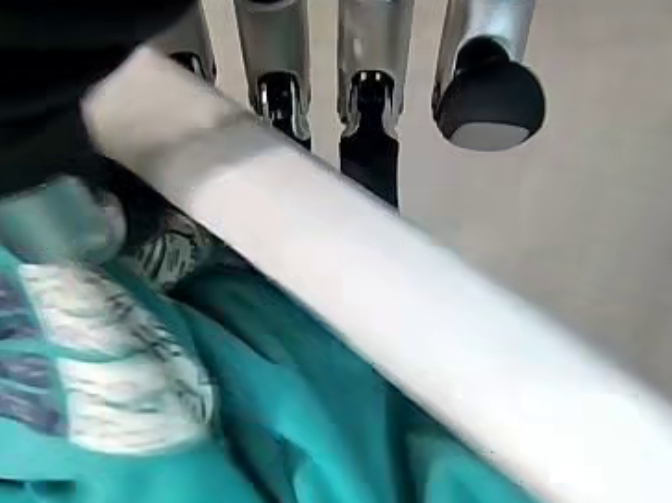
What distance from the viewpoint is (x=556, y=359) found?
93mm

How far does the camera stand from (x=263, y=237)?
0.10 metres

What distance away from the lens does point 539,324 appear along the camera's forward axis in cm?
9.7

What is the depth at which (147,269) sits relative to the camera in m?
0.12

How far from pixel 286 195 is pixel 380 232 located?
0.059ft

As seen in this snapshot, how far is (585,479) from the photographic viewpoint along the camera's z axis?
8.7 cm

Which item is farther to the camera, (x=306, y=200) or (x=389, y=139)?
(x=389, y=139)

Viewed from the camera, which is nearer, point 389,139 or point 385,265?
point 385,265

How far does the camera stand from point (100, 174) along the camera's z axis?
0.303 feet

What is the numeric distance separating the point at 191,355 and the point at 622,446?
7.6 cm

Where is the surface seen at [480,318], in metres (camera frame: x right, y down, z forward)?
(0.023, 0.011, 0.095)

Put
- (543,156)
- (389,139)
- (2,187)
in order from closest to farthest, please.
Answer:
1. (2,187)
2. (389,139)
3. (543,156)

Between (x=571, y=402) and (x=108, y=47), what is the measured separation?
0.08 meters

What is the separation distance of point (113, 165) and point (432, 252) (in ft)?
0.20

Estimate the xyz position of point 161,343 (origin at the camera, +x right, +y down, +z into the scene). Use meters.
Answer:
(-0.034, 0.018, 0.114)

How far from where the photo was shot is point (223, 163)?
105 millimetres

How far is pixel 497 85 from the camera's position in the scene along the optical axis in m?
0.11

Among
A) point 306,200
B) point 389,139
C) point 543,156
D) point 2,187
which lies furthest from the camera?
point 543,156

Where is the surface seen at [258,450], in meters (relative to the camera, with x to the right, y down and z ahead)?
(-0.016, 0.041, 0.120)

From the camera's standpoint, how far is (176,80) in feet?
0.37

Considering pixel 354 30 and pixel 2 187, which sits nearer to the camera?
pixel 2 187

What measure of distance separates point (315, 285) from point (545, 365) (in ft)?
0.13

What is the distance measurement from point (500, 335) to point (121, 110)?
0.08 meters
